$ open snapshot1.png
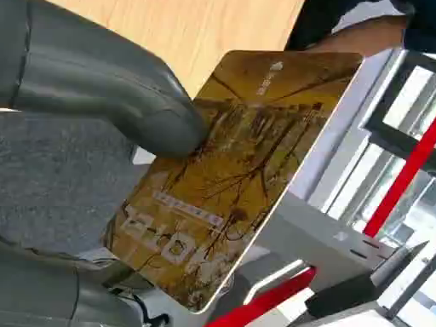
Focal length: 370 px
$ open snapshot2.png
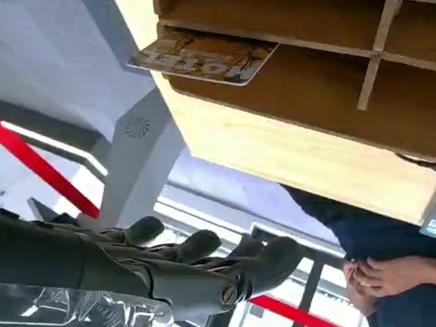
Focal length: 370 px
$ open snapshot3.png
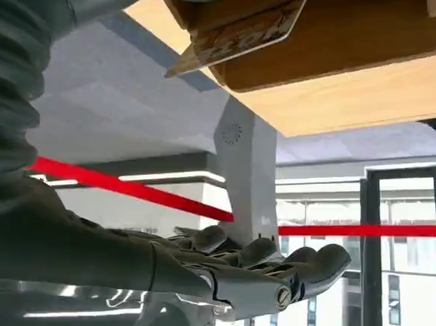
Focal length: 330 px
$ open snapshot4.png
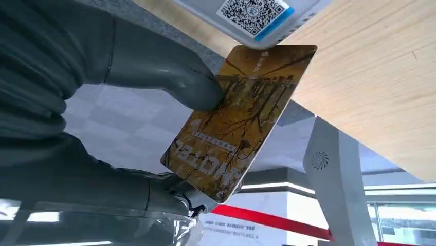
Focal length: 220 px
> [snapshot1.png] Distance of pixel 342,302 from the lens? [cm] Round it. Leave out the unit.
96
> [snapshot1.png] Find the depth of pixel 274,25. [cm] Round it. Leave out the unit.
53
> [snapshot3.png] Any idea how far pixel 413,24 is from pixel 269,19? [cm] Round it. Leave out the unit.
6
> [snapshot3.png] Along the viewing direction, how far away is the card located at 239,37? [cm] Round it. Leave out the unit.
13
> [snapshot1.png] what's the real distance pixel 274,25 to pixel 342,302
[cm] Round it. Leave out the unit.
75
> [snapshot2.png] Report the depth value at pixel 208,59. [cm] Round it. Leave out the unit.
16
